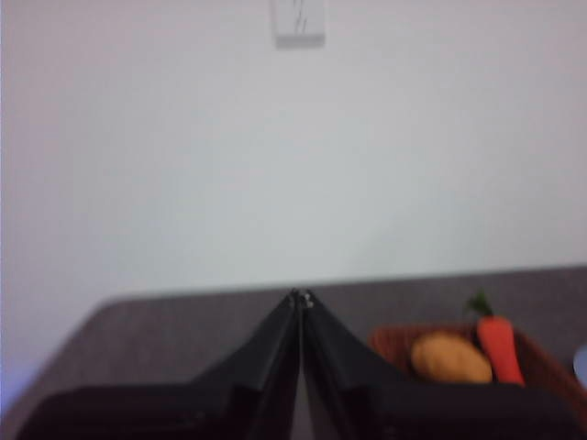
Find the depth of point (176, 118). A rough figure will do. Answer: Approx. 75 cm.
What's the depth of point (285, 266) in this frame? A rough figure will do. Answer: Approx. 84 cm.
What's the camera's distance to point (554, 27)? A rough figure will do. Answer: Approx. 77 cm.
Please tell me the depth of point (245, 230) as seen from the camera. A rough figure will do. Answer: Approx. 81 cm.
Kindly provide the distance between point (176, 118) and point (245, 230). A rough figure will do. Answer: Approx. 24 cm.
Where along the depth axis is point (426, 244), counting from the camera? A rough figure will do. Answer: Approx. 86 cm.
